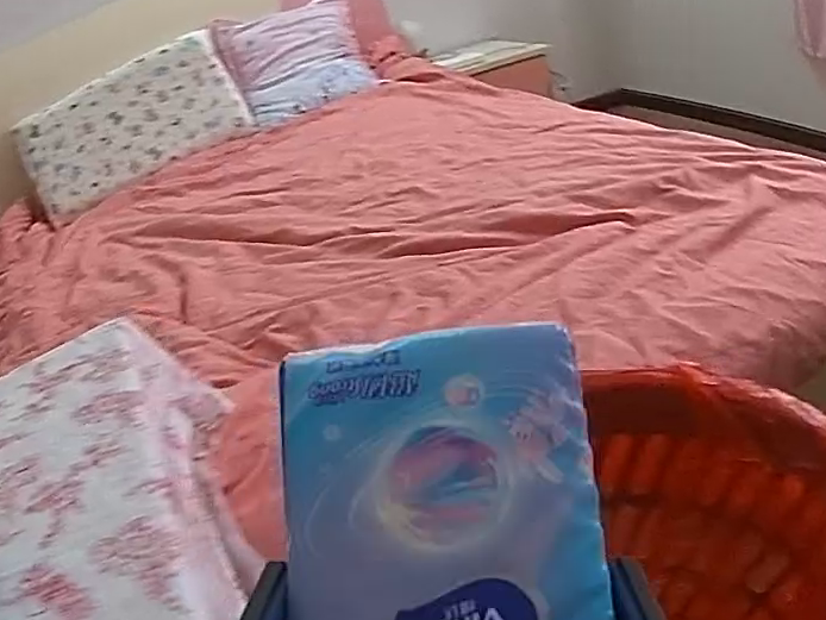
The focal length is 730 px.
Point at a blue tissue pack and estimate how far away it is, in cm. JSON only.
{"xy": [449, 586], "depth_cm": 10.6}
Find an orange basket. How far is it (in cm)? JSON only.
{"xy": [780, 538], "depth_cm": 33.9}
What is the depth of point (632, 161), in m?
1.25
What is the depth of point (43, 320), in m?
1.27
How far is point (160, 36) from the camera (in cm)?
191.7
